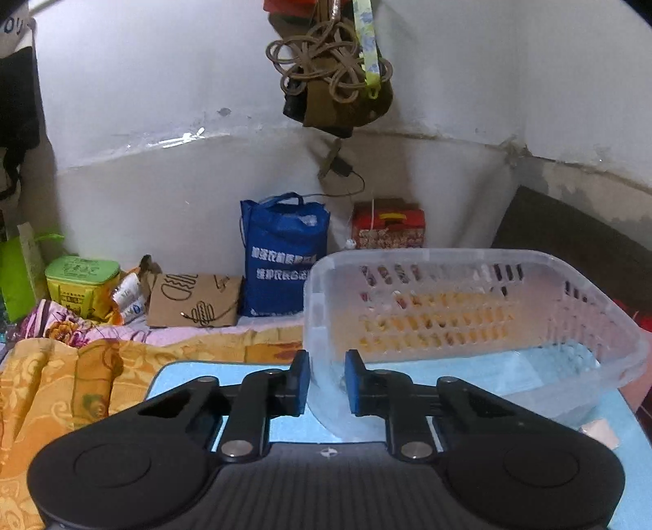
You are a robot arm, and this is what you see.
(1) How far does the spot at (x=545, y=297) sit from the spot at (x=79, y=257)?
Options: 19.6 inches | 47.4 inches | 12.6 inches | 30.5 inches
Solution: 47.4 inches
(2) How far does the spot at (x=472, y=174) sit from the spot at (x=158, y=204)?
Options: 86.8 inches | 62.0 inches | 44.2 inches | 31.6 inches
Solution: 44.2 inches
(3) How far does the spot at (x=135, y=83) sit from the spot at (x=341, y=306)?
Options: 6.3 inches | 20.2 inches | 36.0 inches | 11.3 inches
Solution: 36.0 inches
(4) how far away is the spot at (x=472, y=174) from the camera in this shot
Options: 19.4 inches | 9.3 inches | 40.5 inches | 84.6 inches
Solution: 40.5 inches
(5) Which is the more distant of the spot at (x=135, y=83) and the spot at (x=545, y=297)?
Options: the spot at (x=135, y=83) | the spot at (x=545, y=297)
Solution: the spot at (x=135, y=83)
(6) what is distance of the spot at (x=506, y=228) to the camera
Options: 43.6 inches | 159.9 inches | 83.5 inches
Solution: 43.6 inches
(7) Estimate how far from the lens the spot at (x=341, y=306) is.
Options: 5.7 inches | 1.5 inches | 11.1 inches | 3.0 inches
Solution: 11.1 inches
